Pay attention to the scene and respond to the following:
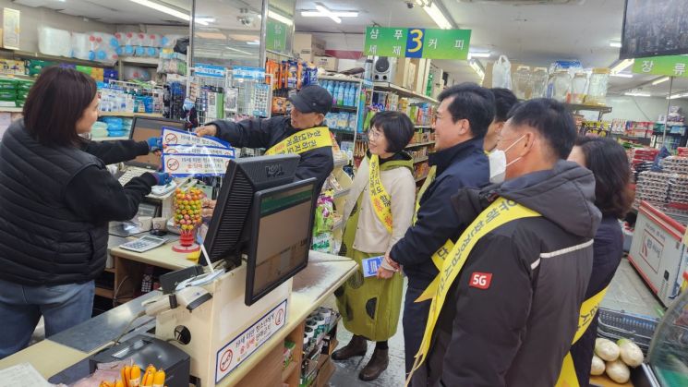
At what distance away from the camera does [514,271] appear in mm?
1286

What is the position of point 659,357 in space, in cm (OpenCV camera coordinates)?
(172, 89, 239)

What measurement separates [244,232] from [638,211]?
7.05 m

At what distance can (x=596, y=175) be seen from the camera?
2.00 meters

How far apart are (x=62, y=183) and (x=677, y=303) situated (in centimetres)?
300

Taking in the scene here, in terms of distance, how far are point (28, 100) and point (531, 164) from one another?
76.6 inches

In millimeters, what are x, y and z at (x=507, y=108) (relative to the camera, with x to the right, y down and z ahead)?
(1027, -534, 2766)

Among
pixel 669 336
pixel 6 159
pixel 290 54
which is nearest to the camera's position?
pixel 6 159

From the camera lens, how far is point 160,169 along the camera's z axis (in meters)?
3.06

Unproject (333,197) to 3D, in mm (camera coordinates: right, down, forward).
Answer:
(-104, 38, 4508)

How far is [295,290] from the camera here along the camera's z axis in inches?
85.7

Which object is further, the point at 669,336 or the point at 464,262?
the point at 669,336

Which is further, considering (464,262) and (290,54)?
(290,54)

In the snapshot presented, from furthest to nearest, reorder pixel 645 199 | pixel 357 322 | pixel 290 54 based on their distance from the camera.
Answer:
1. pixel 645 199
2. pixel 290 54
3. pixel 357 322

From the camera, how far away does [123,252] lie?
8.13 feet

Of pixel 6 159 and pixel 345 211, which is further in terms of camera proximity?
pixel 345 211

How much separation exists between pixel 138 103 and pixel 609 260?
5743 mm

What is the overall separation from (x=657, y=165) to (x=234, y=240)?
311 inches

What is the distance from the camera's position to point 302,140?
10.2 ft

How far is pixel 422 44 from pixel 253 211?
25.0 feet

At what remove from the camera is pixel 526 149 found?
150 cm

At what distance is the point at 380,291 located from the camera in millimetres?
2949

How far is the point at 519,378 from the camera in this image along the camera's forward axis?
143 cm
